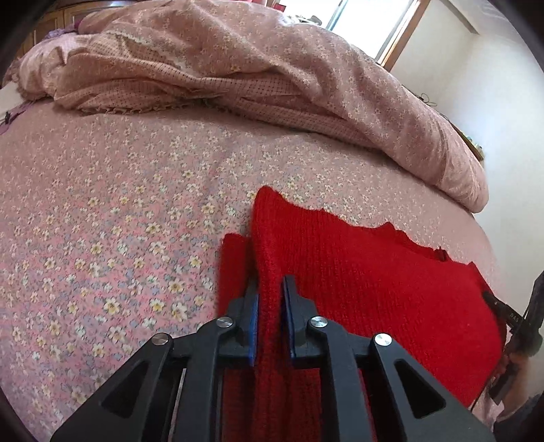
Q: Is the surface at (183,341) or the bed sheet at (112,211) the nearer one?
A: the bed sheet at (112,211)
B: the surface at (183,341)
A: B
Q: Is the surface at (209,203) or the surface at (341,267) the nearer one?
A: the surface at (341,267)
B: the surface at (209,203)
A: A
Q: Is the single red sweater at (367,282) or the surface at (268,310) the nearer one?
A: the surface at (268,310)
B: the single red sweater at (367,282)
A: A
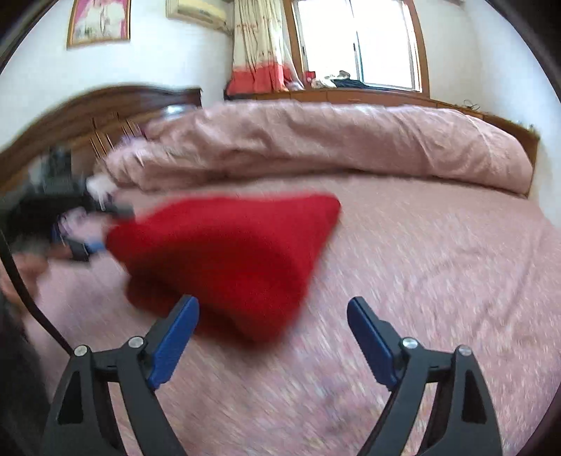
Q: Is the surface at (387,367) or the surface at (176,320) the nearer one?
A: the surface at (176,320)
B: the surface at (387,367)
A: B
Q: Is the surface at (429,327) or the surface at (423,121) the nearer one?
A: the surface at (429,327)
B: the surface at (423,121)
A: A
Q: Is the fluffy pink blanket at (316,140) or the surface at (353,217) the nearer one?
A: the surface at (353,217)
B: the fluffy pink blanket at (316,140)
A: A
